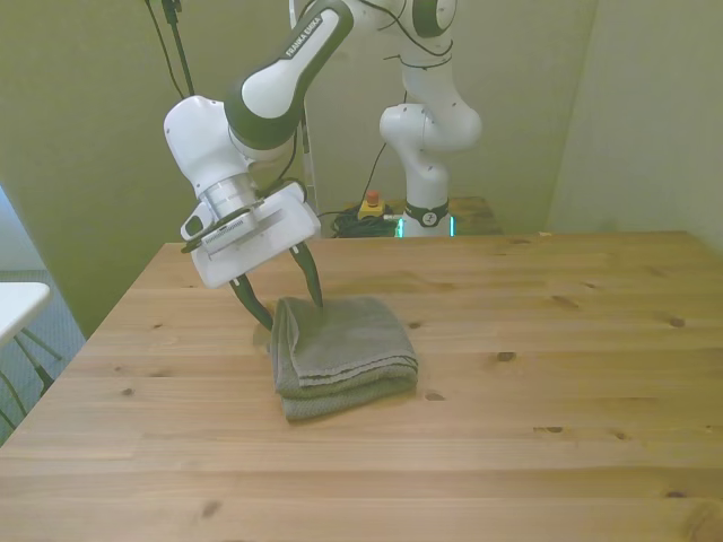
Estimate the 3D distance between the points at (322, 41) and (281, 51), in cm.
6.3
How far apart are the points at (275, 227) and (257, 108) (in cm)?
16.4
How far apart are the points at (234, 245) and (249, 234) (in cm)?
3.0
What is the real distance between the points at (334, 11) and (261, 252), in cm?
35.4
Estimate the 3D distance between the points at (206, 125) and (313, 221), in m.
0.198
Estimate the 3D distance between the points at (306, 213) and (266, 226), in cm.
6.5
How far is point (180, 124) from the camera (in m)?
0.605
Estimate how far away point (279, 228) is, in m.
0.634
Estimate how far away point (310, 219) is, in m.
0.625
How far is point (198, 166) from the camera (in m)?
0.612
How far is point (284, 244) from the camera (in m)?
0.638
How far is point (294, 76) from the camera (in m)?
0.576
